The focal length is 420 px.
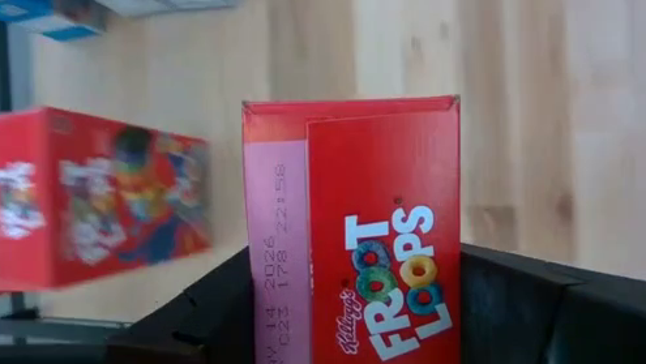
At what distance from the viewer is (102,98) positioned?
0.297 m

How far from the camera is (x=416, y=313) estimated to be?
0.084m

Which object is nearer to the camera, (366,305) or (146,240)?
(366,305)

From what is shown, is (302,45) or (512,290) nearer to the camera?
(512,290)

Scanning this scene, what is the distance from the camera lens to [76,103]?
0.994 feet

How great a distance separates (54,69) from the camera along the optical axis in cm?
30.9

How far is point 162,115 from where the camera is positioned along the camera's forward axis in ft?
0.929

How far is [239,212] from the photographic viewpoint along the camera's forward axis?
266mm

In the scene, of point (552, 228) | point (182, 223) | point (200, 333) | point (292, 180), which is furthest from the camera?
point (552, 228)

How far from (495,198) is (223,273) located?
0.325 metres

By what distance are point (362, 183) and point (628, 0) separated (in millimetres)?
376

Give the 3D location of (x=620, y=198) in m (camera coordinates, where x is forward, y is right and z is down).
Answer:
(0.338, 0.234, 0.014)

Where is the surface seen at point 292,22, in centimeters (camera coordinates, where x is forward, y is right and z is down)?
(41.8, -3.0, -15.7)

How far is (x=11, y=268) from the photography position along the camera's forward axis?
16.1cm

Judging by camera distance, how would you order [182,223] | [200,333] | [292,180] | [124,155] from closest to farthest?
[200,333] < [292,180] < [124,155] < [182,223]

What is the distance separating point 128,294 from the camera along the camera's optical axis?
287mm

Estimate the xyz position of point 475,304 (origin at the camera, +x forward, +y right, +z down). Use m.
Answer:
(0.078, 0.028, 0.022)

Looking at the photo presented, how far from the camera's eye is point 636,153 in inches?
13.23

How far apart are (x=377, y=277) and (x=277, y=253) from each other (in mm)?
20

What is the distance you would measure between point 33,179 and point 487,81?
1.112ft

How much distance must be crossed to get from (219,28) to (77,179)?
0.146 metres

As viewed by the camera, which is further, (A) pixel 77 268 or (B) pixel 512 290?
(A) pixel 77 268
